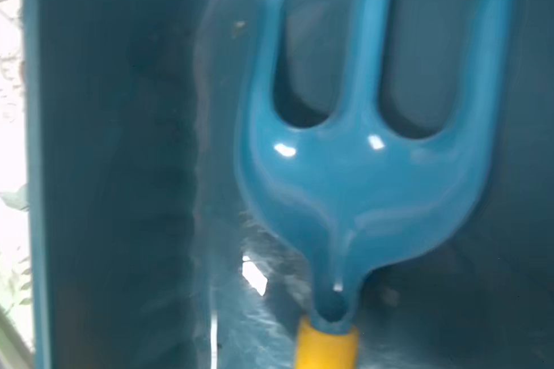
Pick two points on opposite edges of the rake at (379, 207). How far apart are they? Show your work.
Actual span ≈ 6.7 cm
Endpoints: (237, 178), (462, 225)
Span in the image = √((462 - 237)² + (225 - 178)²) = 230 px
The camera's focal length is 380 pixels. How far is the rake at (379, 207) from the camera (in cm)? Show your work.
Depth = focal length · actual span / span in the image = 380 · 6.7 / 230 = 11.1 cm
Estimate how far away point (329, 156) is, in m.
0.114
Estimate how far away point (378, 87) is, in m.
0.115
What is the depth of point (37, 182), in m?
0.098
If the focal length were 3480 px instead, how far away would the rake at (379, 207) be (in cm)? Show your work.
Depth = focal length · actual span / span in the image = 3480 · 6.7 / 230 = 101.4 cm
